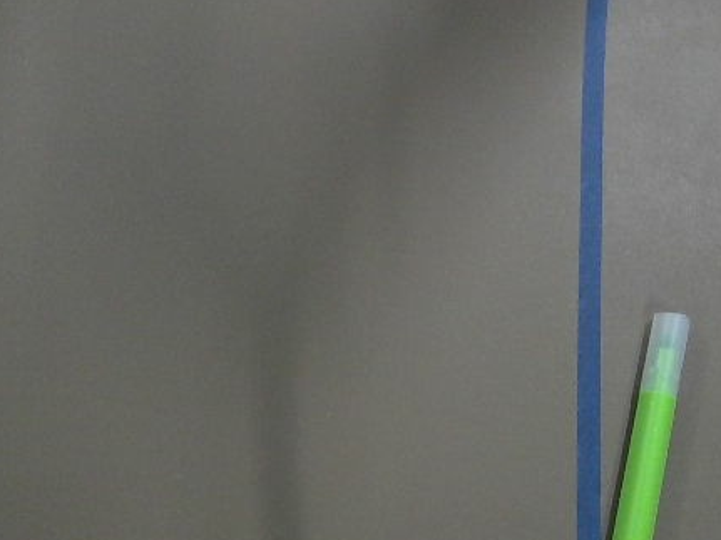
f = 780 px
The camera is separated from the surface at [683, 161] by 36.2 cm.
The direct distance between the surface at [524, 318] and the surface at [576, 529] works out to 9.4 cm.
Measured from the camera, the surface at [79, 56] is 40.4 cm away.
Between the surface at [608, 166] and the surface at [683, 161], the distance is 3.5 cm.
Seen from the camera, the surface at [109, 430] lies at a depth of 34.9 cm.
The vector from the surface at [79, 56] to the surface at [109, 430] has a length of 19.0 cm.
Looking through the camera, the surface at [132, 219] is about 37.7 cm away.
